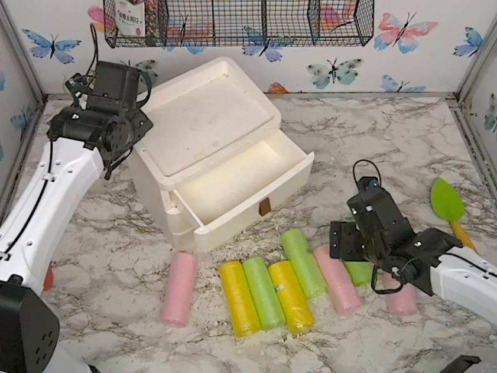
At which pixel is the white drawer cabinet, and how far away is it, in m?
(214, 148), 0.812 m
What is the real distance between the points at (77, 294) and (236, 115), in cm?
47.6
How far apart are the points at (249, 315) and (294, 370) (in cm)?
12.3
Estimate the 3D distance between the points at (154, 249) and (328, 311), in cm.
37.5
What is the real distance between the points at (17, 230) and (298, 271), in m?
0.579
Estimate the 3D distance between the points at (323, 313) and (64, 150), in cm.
59.9
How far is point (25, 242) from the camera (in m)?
0.453
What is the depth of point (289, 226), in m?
0.982
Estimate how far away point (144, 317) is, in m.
0.858
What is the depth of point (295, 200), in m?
1.025
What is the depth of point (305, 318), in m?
0.822
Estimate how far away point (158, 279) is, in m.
0.904
